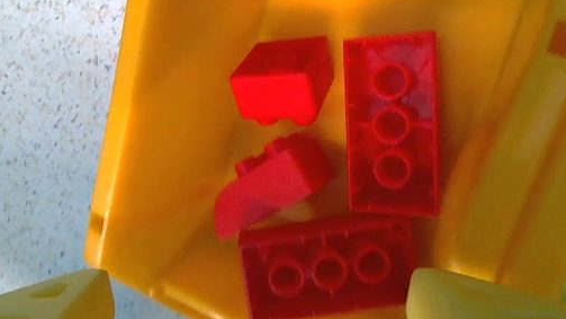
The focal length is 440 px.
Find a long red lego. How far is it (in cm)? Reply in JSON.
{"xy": [389, 71], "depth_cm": 15.7}
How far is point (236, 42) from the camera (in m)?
0.183
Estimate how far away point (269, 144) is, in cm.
17.1
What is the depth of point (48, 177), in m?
0.277
